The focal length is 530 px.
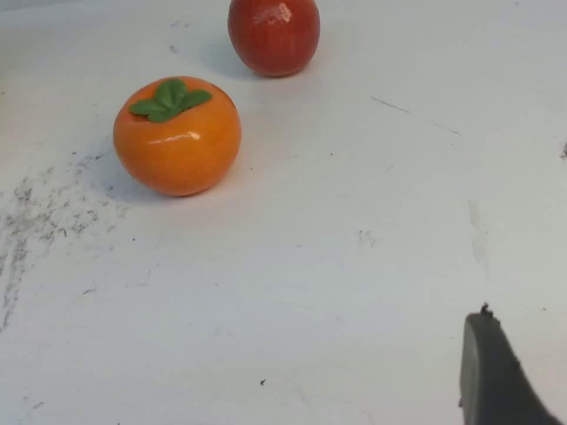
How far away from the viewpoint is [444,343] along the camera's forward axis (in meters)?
0.253

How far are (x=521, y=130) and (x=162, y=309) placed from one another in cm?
26.8

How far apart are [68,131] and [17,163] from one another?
0.161 ft

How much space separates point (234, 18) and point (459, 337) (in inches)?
12.96

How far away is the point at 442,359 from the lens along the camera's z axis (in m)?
0.247

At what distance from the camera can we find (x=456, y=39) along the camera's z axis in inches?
19.36

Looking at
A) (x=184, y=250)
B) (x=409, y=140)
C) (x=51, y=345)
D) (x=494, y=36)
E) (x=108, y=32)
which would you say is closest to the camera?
(x=51, y=345)

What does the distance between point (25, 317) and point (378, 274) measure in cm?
20.0

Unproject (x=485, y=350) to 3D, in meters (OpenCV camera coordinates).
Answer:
(0.035, 0.024, 0.091)

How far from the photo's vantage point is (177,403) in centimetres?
25.7

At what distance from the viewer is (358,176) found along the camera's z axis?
363 mm

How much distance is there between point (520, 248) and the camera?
289 mm

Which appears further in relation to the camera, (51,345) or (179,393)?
(51,345)

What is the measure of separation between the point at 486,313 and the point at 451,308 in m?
0.017

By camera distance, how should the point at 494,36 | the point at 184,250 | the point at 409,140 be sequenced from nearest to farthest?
1. the point at 184,250
2. the point at 409,140
3. the point at 494,36

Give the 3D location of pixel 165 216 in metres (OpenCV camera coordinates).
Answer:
(-0.077, 0.003, 0.364)

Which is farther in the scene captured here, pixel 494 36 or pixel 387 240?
pixel 494 36

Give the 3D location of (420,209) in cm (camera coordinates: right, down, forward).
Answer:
(8.5, -0.2, 32.6)

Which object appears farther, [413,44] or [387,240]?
[413,44]

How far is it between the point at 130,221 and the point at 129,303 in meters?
0.073

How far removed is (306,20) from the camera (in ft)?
1.481

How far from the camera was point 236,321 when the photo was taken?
0.287m

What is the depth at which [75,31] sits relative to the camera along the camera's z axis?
64.8cm
